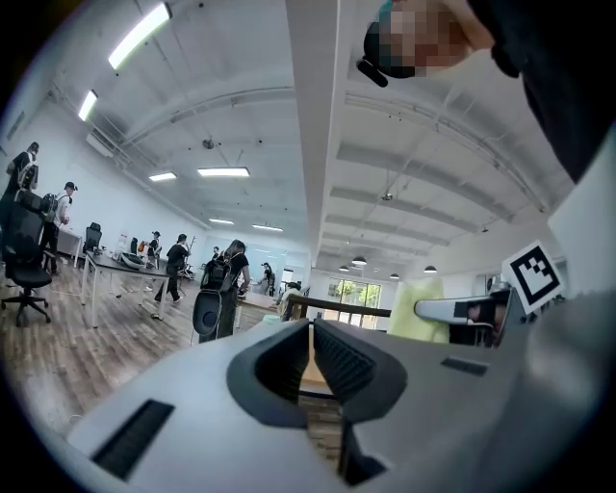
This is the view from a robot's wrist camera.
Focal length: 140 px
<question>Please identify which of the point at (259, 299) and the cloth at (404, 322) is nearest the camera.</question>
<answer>Looks like the cloth at (404, 322).</answer>
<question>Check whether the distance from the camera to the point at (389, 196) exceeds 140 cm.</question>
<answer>Yes.</answer>
